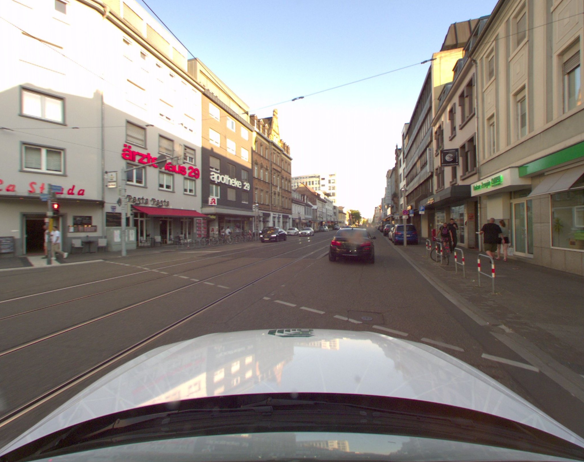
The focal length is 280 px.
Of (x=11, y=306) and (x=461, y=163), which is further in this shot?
(x=461, y=163)

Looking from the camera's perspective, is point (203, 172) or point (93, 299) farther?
point (203, 172)

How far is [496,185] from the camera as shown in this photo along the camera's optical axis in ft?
39.4

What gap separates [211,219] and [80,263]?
1812 centimetres

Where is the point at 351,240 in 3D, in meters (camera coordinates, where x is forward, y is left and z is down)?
(10.58, -2.25, 0.33)

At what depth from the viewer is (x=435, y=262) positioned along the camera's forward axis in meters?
11.9

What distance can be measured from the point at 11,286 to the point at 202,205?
22.2 meters

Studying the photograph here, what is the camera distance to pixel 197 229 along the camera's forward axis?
28.3 m

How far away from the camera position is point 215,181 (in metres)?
31.4

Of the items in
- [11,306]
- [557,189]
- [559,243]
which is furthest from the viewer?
[559,243]

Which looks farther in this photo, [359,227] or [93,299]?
[359,227]

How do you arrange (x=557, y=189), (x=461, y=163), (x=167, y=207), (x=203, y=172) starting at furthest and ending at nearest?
(x=203, y=172) > (x=167, y=207) > (x=461, y=163) > (x=557, y=189)

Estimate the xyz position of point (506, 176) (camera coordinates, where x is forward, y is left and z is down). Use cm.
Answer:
(1121, -855, -216)

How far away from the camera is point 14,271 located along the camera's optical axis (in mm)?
10772

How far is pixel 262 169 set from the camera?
4596 centimetres

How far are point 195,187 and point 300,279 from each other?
2341cm

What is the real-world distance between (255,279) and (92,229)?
1541 centimetres

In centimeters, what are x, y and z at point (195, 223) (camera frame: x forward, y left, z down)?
(2808, 991, -70)

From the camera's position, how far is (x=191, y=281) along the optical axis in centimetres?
784

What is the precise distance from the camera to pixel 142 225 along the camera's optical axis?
22082 millimetres

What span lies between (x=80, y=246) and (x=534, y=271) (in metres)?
22.3

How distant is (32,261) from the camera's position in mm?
13826

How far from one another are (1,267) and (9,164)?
21.0 ft
